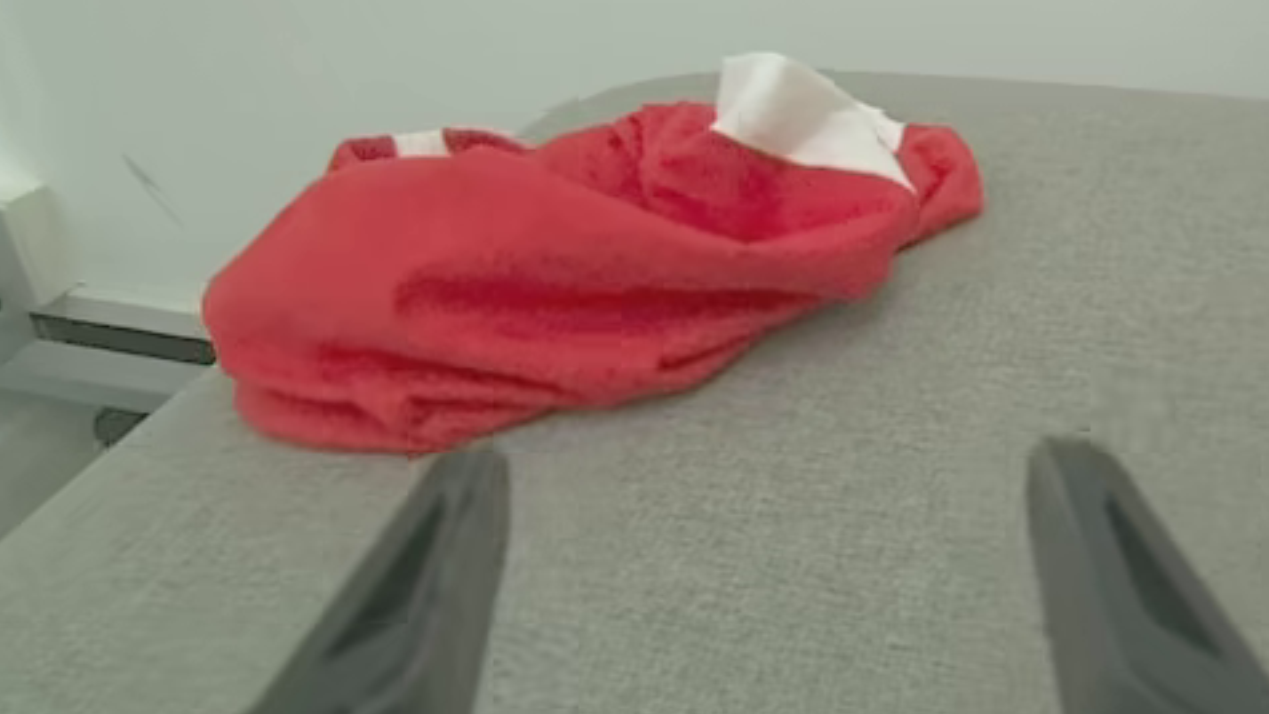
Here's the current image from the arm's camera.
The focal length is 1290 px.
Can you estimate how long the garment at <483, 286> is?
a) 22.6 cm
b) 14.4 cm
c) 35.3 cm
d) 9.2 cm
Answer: a
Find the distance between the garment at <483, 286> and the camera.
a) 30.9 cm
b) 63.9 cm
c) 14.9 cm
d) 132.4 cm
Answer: a
